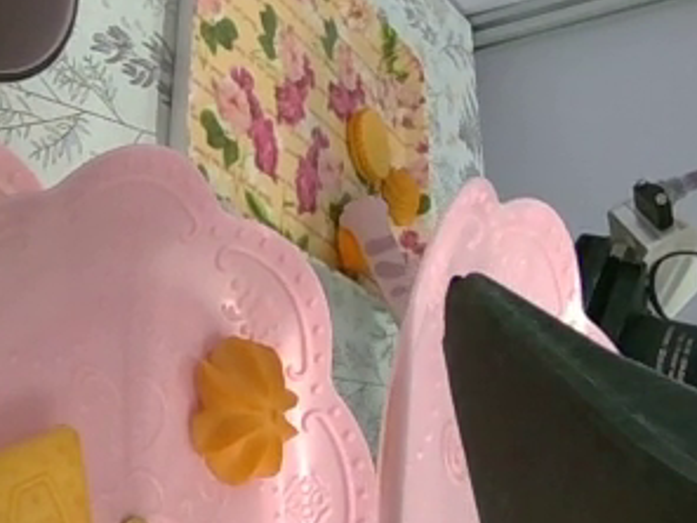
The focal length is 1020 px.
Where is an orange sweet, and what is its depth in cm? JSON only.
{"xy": [243, 432], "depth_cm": 28.7}
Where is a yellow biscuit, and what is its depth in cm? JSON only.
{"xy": [20, 486], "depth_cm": 22.2}
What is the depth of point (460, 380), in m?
0.141
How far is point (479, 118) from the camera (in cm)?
98.8
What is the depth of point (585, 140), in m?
0.923
